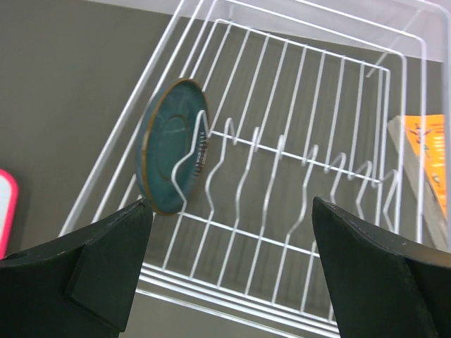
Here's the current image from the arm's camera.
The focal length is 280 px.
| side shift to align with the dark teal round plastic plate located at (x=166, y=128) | 6.1 cm to the left |
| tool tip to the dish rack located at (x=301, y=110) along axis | 24.1 cm |
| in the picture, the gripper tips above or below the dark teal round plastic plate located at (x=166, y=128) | Below |
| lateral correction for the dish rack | Right |
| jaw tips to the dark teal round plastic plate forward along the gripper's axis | 11.4 cm |
